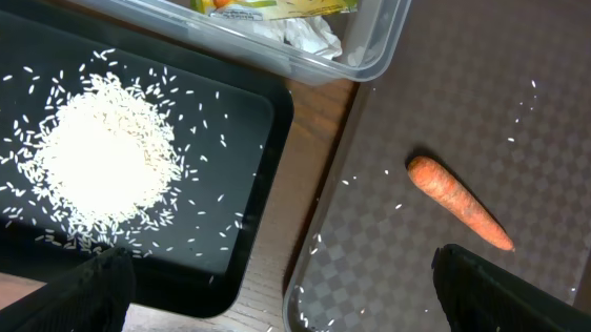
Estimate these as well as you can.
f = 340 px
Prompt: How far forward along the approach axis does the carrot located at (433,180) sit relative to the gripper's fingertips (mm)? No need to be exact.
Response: Estimated 177mm.

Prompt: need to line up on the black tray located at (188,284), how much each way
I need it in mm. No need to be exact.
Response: Move 77mm left and 158mm down.

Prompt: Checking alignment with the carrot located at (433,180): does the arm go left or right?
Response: My answer: right.

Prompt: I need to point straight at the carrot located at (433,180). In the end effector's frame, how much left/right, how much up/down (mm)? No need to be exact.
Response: Move the gripper 130mm right and 83mm down.

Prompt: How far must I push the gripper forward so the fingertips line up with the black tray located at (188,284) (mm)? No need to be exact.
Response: About 133mm, forward only.

